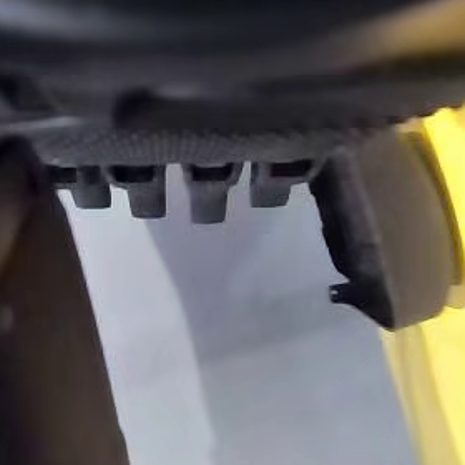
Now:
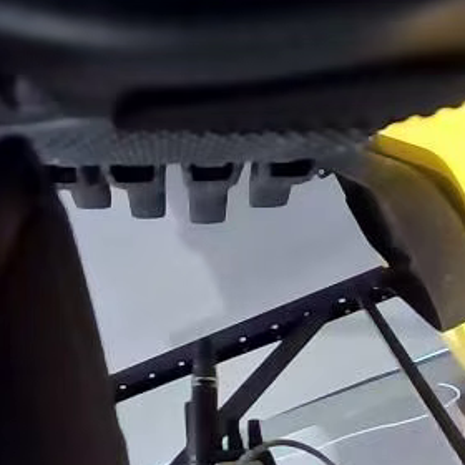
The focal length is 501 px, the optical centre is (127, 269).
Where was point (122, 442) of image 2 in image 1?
on the gripper
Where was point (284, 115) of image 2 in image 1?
on the gripper
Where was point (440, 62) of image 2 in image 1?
on the gripper
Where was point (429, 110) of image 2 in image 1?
on the gripper
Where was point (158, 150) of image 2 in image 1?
on the gripper
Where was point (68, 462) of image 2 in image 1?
on the gripper
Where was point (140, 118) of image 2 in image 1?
on the gripper
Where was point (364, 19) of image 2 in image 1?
on the gripper
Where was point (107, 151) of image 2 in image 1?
on the gripper
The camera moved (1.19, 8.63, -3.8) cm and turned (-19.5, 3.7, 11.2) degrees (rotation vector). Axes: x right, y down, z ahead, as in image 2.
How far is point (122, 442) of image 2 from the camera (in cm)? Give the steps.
Same point in image 1: it moves with the camera, so can't triangulate
Depth ~ 7.6 cm
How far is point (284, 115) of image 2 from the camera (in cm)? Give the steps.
Same point in image 1: it moves with the camera, so can't triangulate
Depth ~ 6.0 cm
